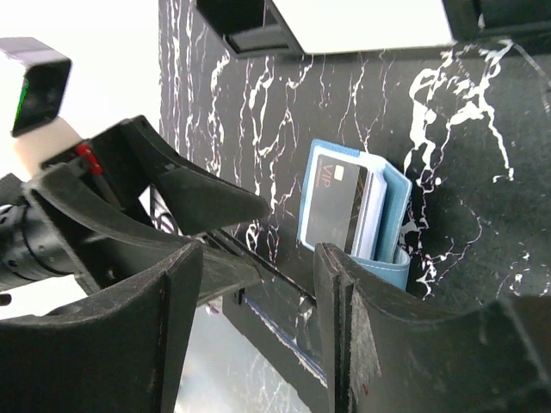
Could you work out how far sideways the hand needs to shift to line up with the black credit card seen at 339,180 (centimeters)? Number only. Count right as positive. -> 6.2
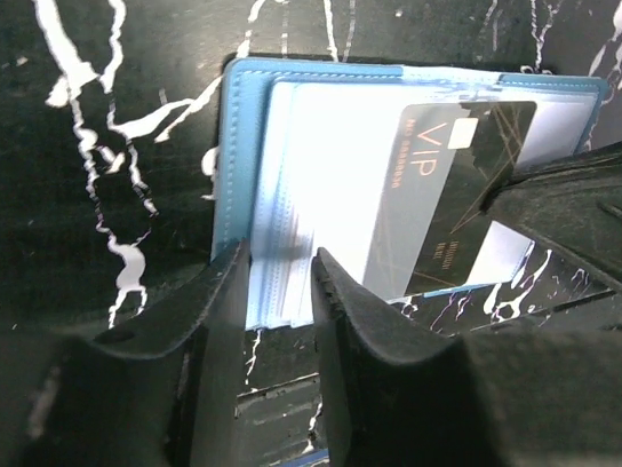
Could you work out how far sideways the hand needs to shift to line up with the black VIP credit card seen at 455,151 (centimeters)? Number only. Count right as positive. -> 6.2
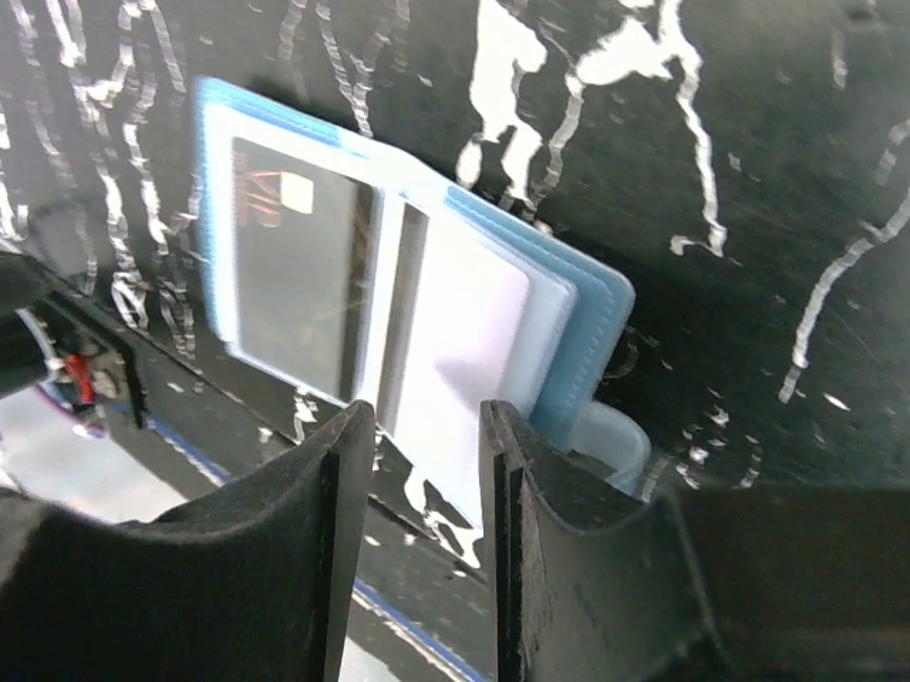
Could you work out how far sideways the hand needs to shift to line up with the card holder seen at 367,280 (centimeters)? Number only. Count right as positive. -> -1.8
